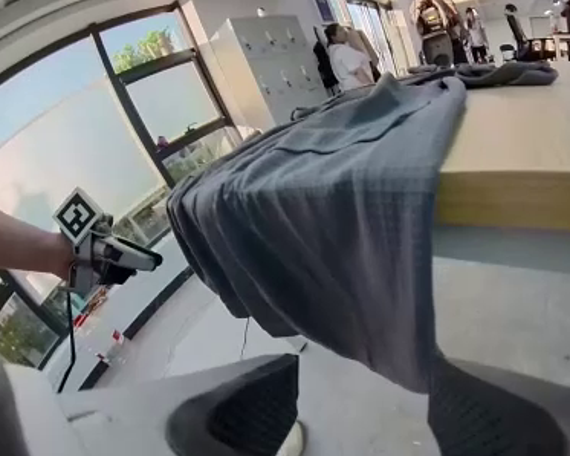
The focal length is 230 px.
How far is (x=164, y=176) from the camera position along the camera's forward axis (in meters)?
2.256

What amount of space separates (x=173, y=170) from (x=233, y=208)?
2.522 m

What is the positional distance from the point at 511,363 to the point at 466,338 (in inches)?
6.56

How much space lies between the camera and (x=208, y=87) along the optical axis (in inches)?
95.81

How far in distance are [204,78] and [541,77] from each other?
116.23 inches

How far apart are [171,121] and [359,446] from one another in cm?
284.3

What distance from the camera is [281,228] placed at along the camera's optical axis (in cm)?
15.5

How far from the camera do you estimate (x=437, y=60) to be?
1780mm

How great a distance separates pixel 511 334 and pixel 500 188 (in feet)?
2.654

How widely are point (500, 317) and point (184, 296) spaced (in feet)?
7.012

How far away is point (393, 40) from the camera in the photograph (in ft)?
15.097

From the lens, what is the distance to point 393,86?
8.08 inches

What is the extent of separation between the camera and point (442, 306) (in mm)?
687

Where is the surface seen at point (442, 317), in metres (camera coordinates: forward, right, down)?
(0.655, 0.551, 0.328)

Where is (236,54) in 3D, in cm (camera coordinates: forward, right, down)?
(195.7, -54.1, -158.6)

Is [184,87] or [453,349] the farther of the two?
[184,87]

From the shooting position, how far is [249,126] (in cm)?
245.5

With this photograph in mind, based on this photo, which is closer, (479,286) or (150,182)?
(479,286)

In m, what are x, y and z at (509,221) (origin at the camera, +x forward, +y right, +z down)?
(0.060, 0.084, -0.004)

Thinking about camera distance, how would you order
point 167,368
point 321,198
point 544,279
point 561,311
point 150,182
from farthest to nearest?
1. point 150,182
2. point 167,368
3. point 544,279
4. point 561,311
5. point 321,198

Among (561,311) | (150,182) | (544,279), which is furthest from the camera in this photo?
(150,182)

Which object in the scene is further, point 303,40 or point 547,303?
point 303,40

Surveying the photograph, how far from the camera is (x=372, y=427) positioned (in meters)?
0.522
